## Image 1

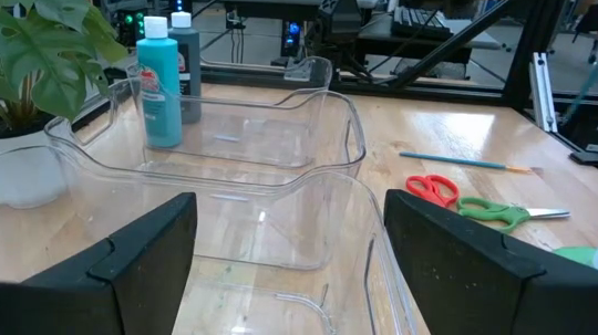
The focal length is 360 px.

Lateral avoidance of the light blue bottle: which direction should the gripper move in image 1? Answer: right
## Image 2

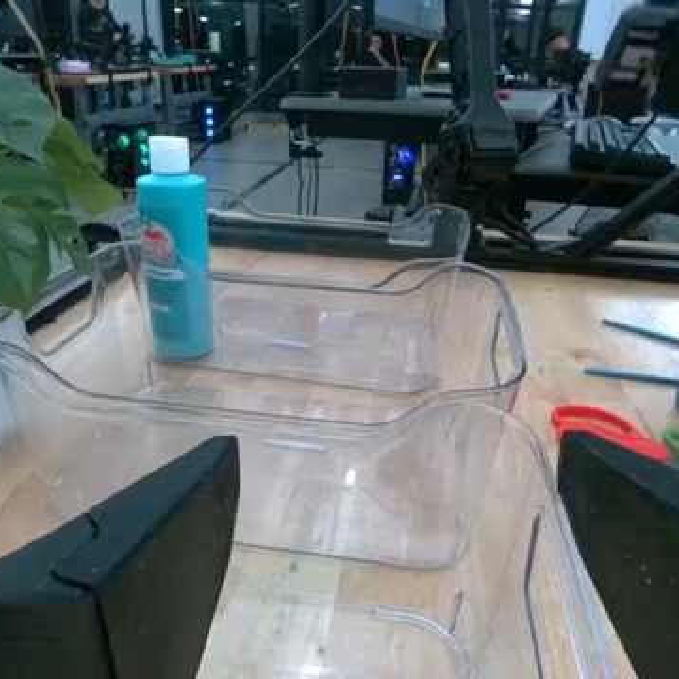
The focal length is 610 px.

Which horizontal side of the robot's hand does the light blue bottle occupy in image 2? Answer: left
